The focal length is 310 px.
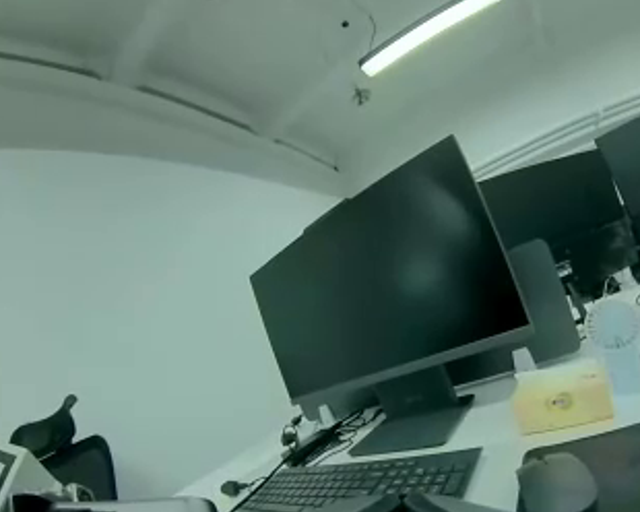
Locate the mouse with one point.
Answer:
(558, 484)

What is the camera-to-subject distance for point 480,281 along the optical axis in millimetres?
395

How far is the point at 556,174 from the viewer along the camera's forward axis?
68.5 centimetres

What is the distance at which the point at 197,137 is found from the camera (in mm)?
2535

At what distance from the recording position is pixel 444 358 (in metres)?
0.42

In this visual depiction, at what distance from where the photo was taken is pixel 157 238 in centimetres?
194.3

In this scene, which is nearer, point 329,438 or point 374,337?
point 374,337

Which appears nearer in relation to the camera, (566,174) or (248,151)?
(566,174)

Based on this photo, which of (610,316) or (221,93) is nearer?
(610,316)

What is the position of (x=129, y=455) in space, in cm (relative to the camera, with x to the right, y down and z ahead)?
(-97.9, 86.9, 125.5)

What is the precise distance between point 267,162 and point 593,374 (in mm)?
3040

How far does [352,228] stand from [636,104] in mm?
3284

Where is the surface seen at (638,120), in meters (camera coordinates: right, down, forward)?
(0.720, -0.395, 0.517)

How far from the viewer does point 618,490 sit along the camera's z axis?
0.391ft

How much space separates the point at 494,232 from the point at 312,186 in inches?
120.04

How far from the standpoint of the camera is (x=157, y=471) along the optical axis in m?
1.29

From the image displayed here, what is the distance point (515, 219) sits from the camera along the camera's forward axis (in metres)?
0.69

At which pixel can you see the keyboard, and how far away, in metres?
(358, 484), 0.328 metres

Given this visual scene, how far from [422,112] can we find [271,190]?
5.993 feet
